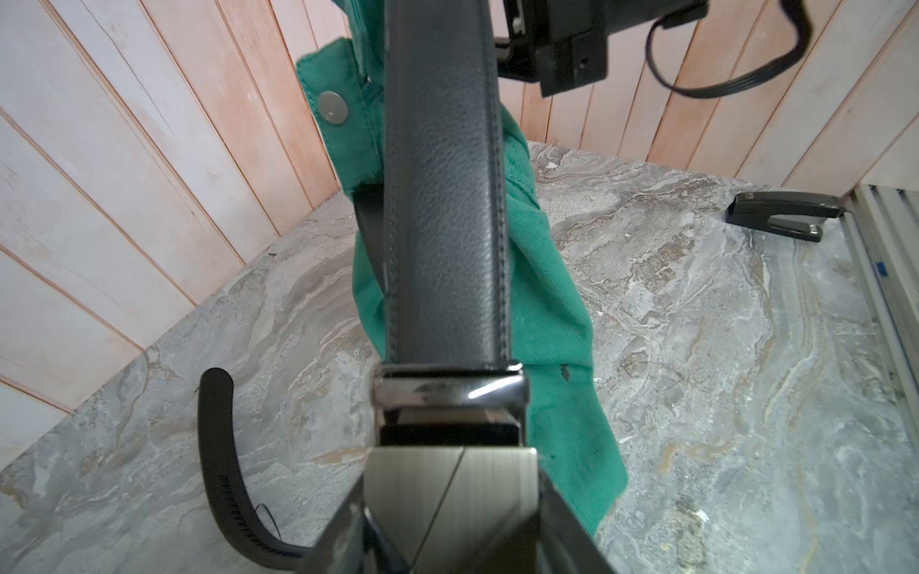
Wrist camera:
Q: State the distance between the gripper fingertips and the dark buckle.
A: about 3.4 centimeters
